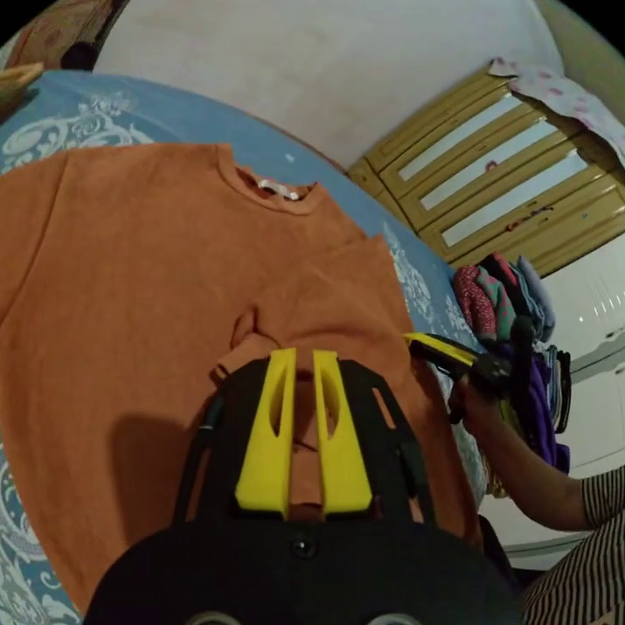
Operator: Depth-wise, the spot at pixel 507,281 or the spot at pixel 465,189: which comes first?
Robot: the spot at pixel 507,281
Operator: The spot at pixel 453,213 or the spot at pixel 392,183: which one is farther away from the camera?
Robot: the spot at pixel 392,183
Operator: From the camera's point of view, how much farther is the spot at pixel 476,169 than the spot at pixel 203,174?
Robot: ~1.74 m
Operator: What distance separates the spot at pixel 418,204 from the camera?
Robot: ~2.59 m
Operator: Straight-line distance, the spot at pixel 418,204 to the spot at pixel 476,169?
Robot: ~0.79 m
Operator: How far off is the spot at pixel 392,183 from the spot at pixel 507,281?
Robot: ~2.12 m
